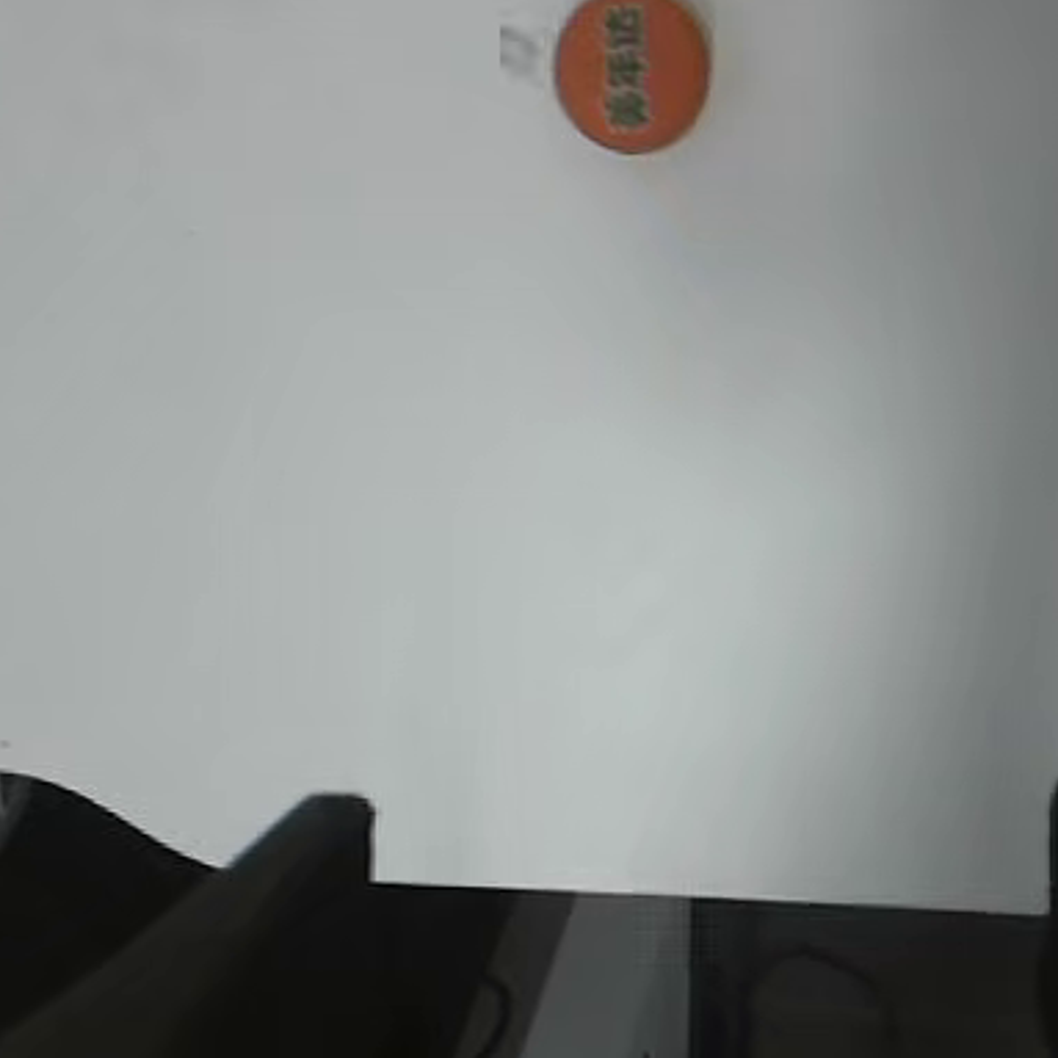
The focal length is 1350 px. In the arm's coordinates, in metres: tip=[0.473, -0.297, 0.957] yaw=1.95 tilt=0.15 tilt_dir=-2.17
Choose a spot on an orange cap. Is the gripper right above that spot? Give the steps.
Orange cap: pixel (631, 53)
Spot straight below the gripper: (768, 489)
Offset right in the image ≈ -0.027 m
Offset up in the image ≈ 0.084 m
Image right, in the arm's axes = (cos(yaw), sin(yaw)) = (cos(1.95), sin(1.95)) = (-0.370, 0.929)
Image up, in the arm's axes = (-sin(yaw), cos(yaw)) = (-0.929, -0.370)
Move = offset right × image right + offset up × image up = -0.027 × (-0.370, 0.929) + 0.084 × (-0.929, -0.370) = (-0.068, -0.056) m
Goal = tip + move = (0.473, -0.297) + (-0.068, -0.056) = (0.405, -0.353) m
Distance to move = √((-0.068)² + (-0.056)²) = 0.088 m
Lined up (within 0.02 m)? 0.088 ≥ 0.02, so no
